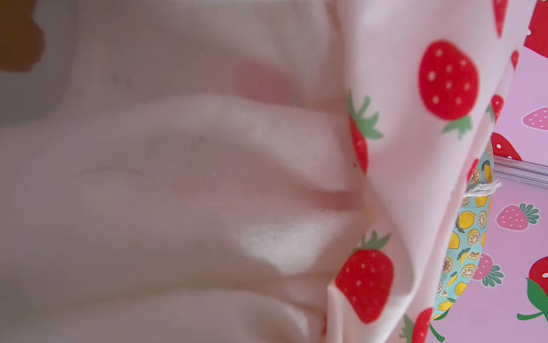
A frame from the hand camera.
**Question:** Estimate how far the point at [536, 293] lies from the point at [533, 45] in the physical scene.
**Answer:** 47.2 centimeters

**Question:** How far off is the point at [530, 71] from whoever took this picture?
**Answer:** 56.2 centimeters

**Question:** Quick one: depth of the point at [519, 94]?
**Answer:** 60.6 centimeters

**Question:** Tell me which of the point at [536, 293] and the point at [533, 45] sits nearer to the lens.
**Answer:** The point at [533, 45]

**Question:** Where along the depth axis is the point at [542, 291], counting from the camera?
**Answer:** 61.2 centimeters

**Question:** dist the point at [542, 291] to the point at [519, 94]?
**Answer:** 39.5 centimeters

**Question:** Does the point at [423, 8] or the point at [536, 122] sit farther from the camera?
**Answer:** The point at [536, 122]

